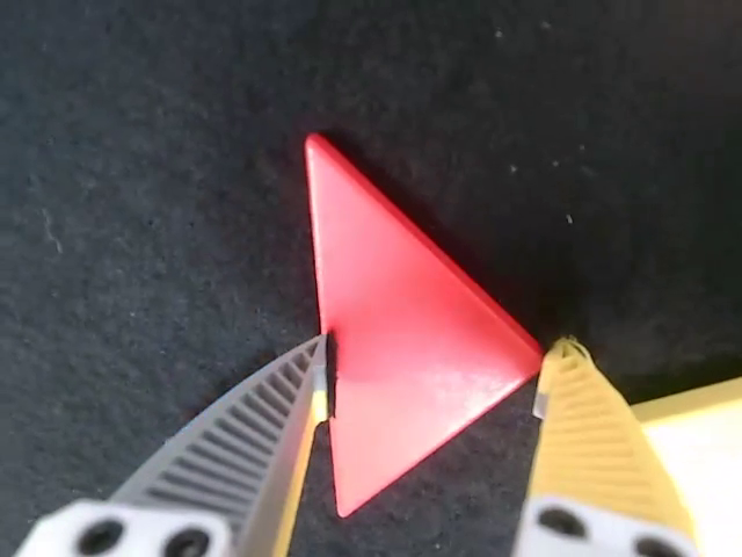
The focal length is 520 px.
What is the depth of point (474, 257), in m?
0.122
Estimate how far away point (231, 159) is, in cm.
12.4
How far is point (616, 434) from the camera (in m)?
0.093
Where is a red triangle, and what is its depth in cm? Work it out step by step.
Position in the image: (431, 353)
Edge pixels: (322, 326), (502, 310)
Size in the image = sqrt((502 - 322)**2 + (326 - 310)**2) = 181 px
Real size ~ 4.3 cm
Distance = focal length * real size / size in the image = 520 * 4.3 / 181 = 12.4 cm
